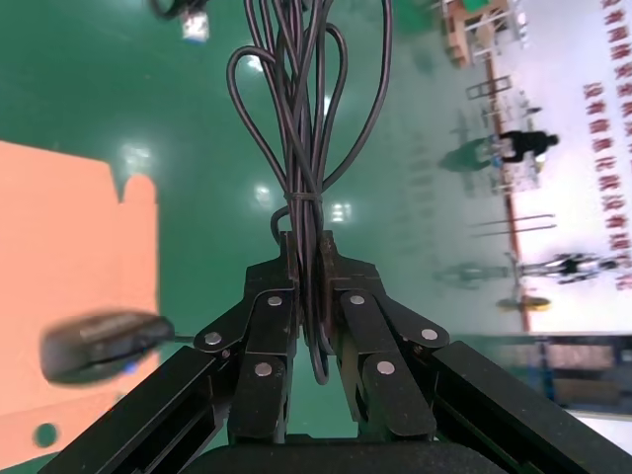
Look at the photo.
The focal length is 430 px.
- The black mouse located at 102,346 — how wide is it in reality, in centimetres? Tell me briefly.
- 8.1cm or so.
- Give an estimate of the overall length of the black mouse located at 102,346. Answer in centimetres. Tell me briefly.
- close to 18.3cm
